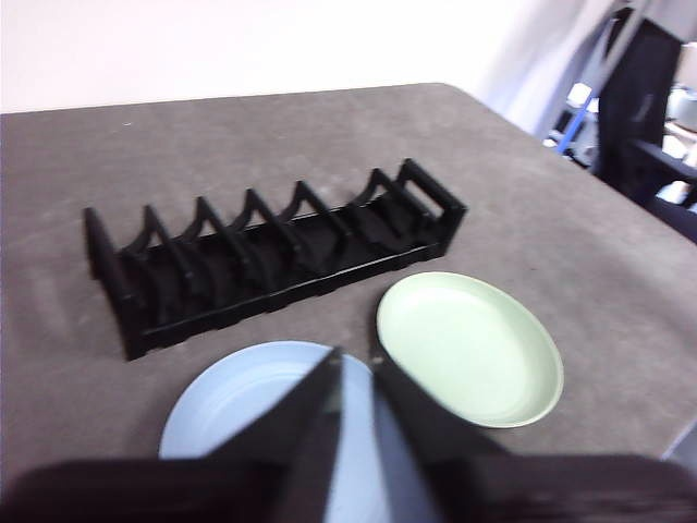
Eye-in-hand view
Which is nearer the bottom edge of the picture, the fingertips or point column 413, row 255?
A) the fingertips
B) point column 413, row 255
A
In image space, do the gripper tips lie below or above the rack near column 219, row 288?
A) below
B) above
A
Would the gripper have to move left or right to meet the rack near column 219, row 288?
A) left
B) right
A
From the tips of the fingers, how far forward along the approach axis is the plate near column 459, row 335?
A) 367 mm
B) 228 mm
A
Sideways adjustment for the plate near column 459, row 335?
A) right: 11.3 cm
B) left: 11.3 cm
A
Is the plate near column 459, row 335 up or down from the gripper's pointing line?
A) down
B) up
A
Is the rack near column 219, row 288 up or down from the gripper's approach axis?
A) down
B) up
A
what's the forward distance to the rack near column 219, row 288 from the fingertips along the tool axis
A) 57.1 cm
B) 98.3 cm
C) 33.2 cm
C
